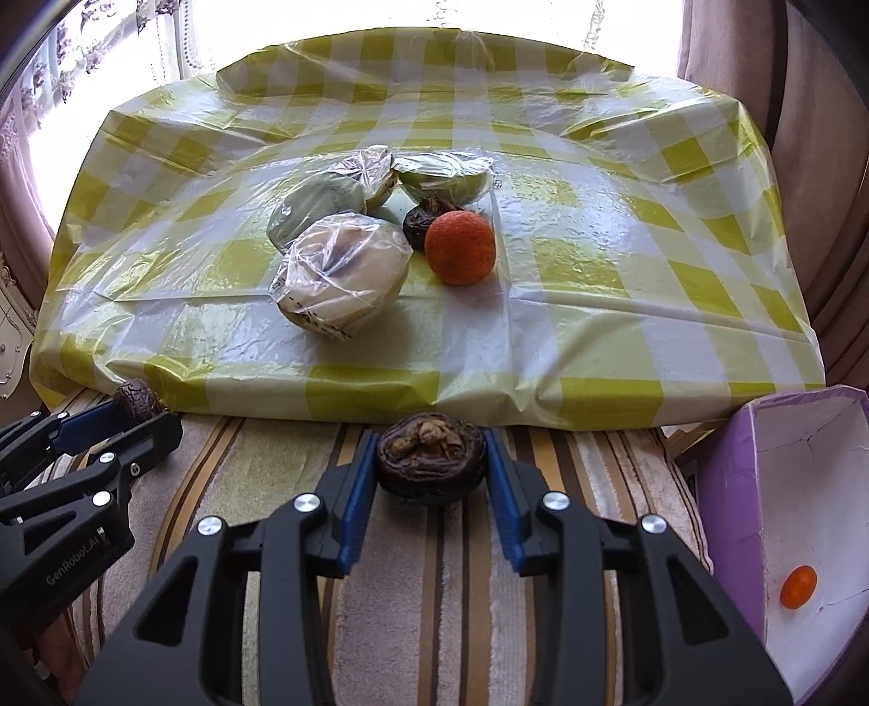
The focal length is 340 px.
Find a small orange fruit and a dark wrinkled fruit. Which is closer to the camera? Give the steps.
Small orange fruit: at (460, 239), depth ≈ 15.2 cm
Dark wrinkled fruit: at (429, 456), depth ≈ 10.2 cm
Depths: 10.2 < 15.2
Answer: dark wrinkled fruit
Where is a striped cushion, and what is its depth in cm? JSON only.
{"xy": [433, 618], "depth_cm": 8.4}
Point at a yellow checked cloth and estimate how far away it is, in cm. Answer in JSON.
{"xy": [641, 297], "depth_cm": 17.4}
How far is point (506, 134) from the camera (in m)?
0.367
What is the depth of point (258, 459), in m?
0.130
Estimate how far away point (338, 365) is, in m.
0.146
